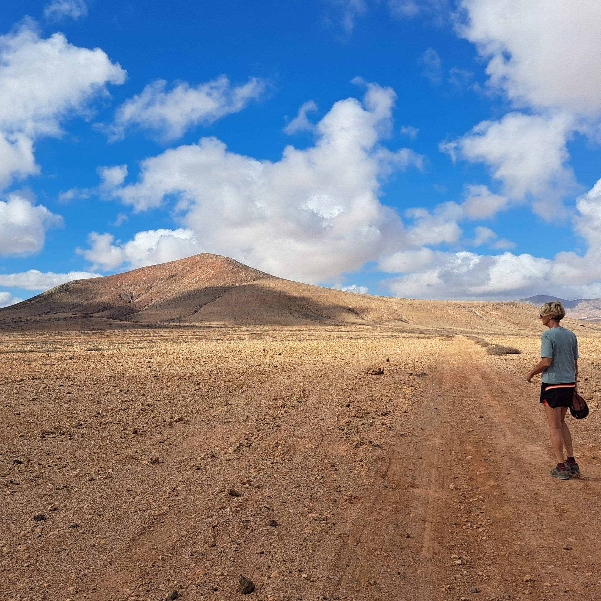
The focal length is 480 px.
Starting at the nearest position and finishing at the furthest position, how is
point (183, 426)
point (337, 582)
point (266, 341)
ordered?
point (337, 582) → point (183, 426) → point (266, 341)

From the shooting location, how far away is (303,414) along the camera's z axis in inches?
398

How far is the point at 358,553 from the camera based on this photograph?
426 cm

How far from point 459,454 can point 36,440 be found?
7.10m

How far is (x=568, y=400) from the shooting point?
638cm

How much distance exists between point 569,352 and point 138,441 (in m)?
6.83

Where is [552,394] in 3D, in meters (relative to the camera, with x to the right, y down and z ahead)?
(3.36, 1.26, 6.46)

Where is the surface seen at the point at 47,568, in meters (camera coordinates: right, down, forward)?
(-2.17, 2.31, 4.06)

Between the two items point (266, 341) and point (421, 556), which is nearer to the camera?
point (421, 556)

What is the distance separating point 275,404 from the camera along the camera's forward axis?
11.1 m

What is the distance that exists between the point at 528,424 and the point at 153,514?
23.4 feet

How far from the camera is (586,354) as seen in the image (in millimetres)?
22747

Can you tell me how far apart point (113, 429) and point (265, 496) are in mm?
4618

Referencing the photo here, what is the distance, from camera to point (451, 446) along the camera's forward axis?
7.76m

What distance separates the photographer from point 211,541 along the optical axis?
4.51 m

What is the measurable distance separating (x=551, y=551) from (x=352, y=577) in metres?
1.84

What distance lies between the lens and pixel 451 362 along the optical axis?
20411 mm

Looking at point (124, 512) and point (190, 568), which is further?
point (124, 512)

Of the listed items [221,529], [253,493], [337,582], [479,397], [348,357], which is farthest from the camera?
[348,357]

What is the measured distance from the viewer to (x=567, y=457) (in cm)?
634

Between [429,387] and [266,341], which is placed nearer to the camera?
[429,387]

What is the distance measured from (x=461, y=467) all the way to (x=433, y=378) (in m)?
8.81

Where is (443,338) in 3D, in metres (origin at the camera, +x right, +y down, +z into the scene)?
(13.89, 3.80, 47.08)
